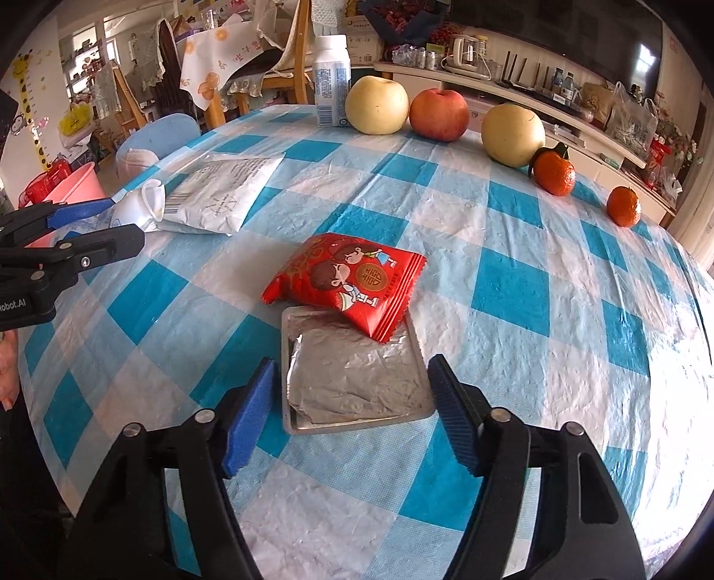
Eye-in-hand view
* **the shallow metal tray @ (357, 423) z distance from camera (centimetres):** 9.9
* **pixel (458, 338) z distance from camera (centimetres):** 13.3
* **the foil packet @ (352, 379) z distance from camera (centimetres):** 10.9
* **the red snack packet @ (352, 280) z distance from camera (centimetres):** 12.8
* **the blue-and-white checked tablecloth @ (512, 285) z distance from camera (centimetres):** 15.4
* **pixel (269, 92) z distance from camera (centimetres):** 134.5
